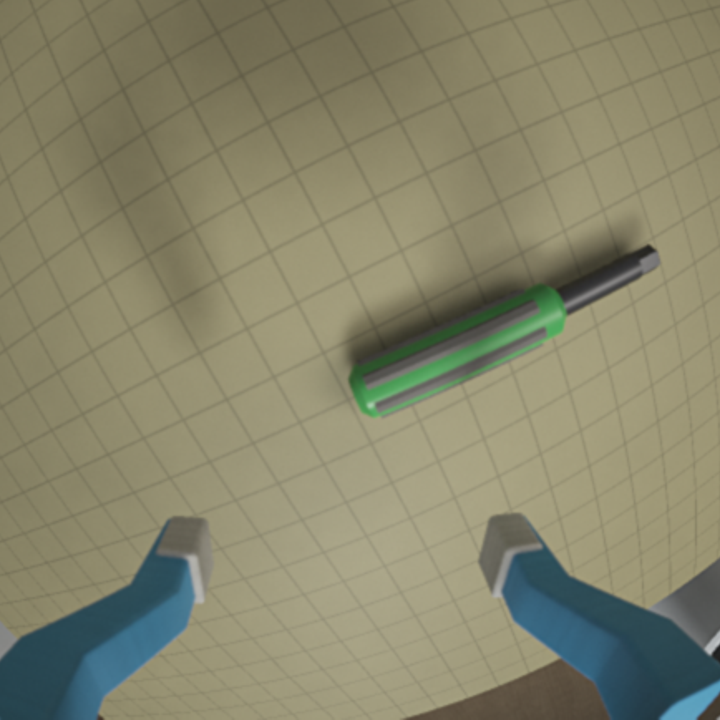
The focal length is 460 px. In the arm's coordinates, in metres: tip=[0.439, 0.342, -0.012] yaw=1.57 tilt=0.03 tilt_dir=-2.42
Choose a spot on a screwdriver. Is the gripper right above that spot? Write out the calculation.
Screwdriver: pixel (483, 337)
Going straight down, the gripper lands at: (343, 450)
Gap right in the image ~ 0.041 m
Gap up in the image ~ 0.047 m
Image right, in the arm's axes = (cos(yaw), sin(yaw)) = (cos(1.57), sin(1.57)) = (0.001, 1.000)
Image up, in the arm's axes = (-sin(yaw), cos(yaw)) = (-1.000, 0.001)
Move = gap right * image right + gap up * image up = 0.041 * (0.001, 1.000) + 0.047 * (-1.000, 0.001) = (-0.047, 0.041) m
New position = tip + move = (0.439, 0.342) + (-0.047, 0.041) = (0.392, 0.383) m
Length of the move = sqrt((-0.047)**2 + 0.041**2) = 0.062 m
Lined up (within 0.02 m)? 0.062 >= 0.02, so no
